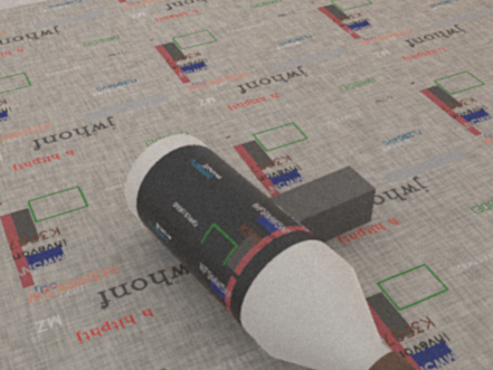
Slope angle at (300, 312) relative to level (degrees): 46°
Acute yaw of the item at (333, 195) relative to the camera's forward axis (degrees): 61°
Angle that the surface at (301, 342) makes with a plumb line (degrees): 19°
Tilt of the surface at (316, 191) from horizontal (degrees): 0°
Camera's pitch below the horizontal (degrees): 40°
